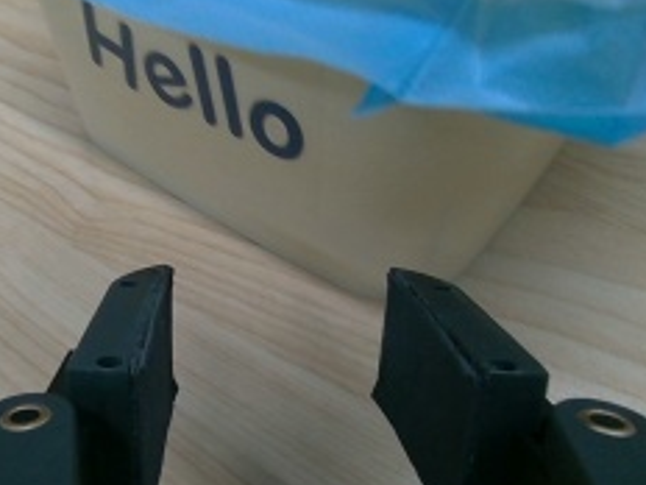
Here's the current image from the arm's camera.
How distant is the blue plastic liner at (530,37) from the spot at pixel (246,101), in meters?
about 0.071 m
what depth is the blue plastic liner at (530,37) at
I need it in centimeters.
about 7.7 cm
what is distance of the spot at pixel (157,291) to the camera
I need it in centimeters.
about 9.0 cm
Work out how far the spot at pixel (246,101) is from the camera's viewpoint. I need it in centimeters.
about 13.4 cm
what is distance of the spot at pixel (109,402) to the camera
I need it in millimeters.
about 68 mm
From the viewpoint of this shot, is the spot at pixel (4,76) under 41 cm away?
yes
